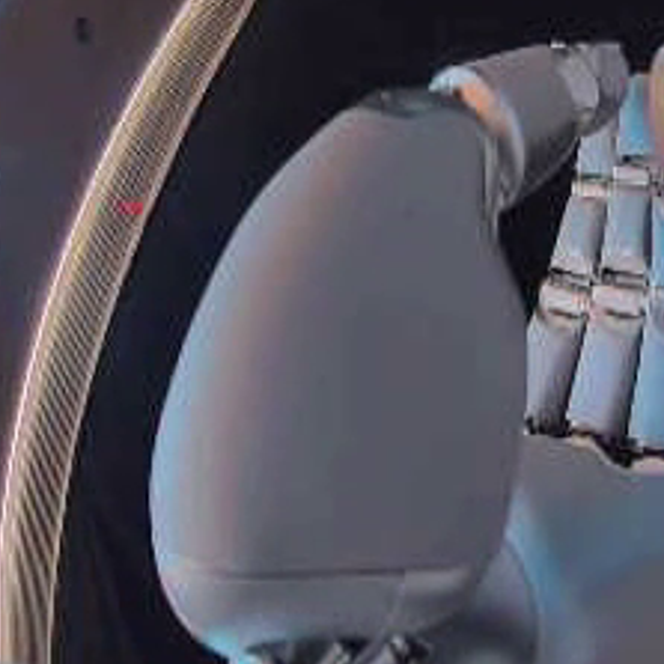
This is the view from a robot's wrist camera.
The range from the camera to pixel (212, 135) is 1.40m.
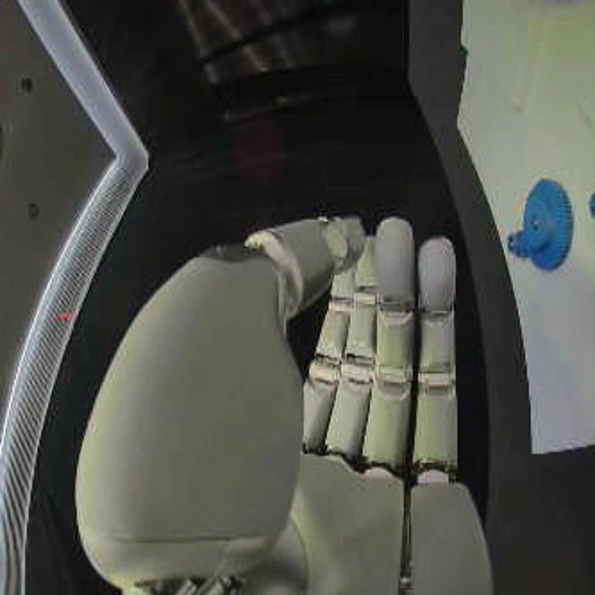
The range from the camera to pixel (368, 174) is 0.91m.
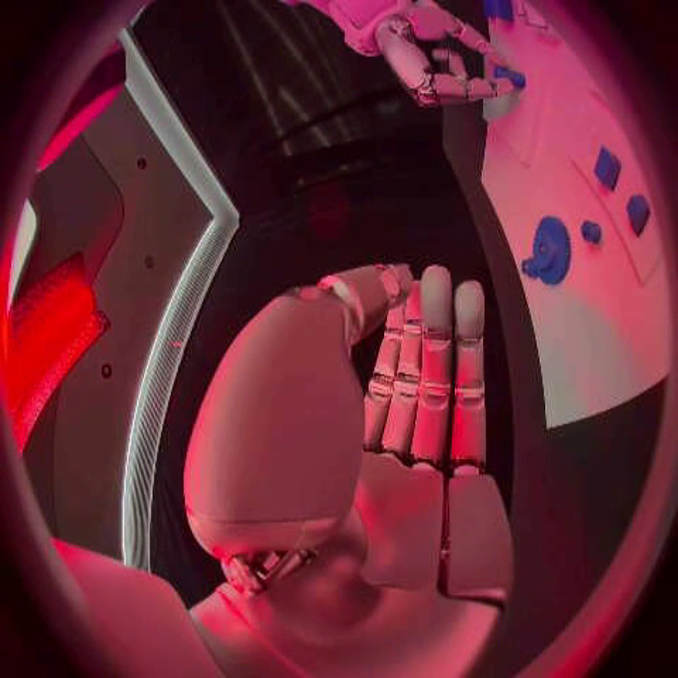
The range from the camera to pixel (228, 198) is 1.40m.
